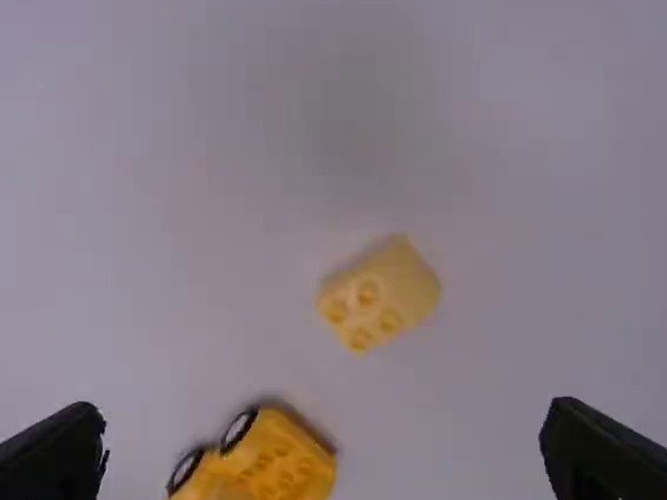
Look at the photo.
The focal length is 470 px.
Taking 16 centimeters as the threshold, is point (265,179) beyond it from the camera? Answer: yes
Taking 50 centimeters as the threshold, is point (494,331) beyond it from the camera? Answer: no
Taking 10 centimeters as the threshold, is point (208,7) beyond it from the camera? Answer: yes
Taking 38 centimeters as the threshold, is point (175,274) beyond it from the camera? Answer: no
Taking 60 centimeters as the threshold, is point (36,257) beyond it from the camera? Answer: no
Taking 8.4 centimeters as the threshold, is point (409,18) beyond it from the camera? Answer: yes
